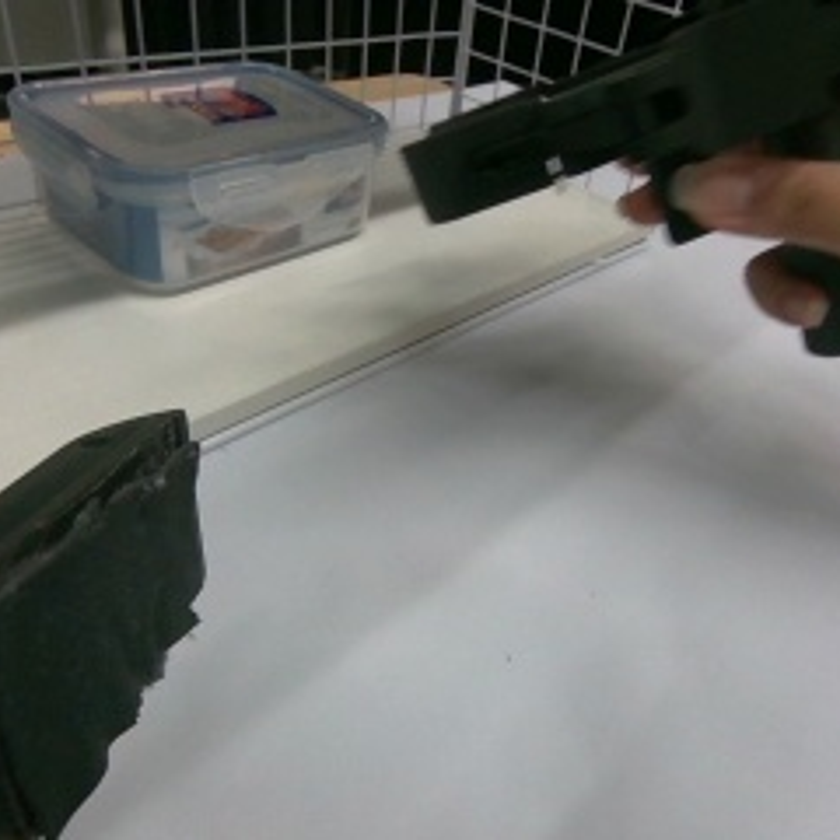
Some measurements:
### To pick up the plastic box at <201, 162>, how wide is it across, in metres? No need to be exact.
Somewhere near 0.13 metres.

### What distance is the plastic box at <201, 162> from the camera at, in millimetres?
The camera is 258 millimetres from the plastic box at <201, 162>.

